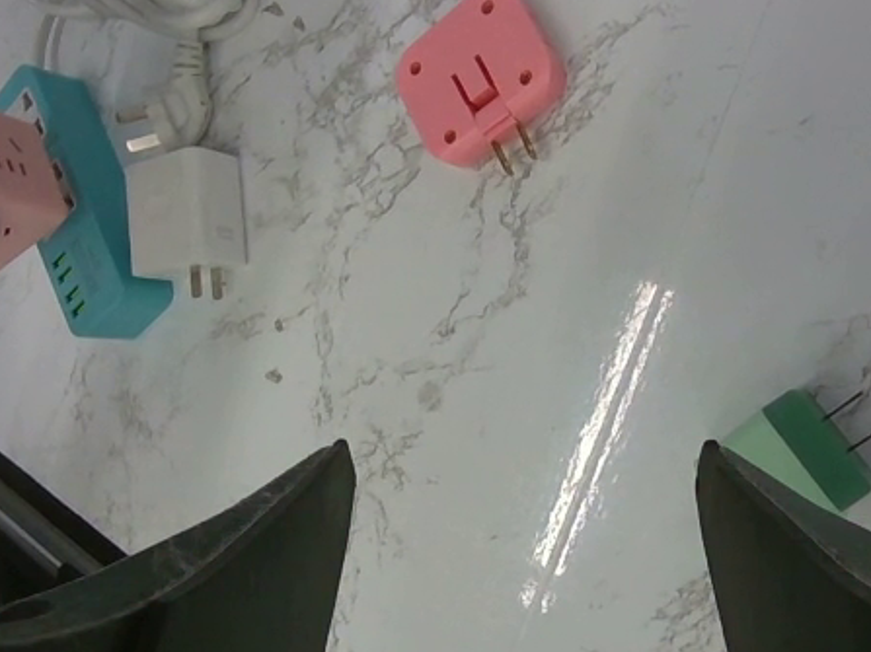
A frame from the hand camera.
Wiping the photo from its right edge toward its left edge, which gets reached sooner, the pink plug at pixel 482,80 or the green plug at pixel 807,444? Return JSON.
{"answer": "the green plug"}
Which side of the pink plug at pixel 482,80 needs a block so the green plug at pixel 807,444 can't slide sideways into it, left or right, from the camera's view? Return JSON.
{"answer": "right"}
